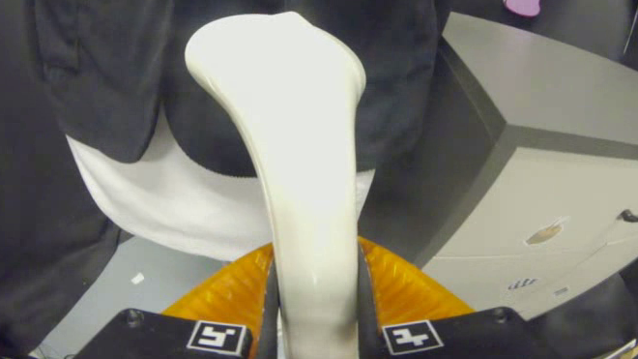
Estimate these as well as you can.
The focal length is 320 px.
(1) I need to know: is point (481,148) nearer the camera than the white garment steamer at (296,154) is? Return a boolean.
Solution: false
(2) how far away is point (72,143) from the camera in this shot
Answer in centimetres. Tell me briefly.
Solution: Looks like 29 cm.
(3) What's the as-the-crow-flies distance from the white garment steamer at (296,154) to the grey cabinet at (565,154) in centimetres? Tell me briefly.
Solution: Somewhere around 17 cm.
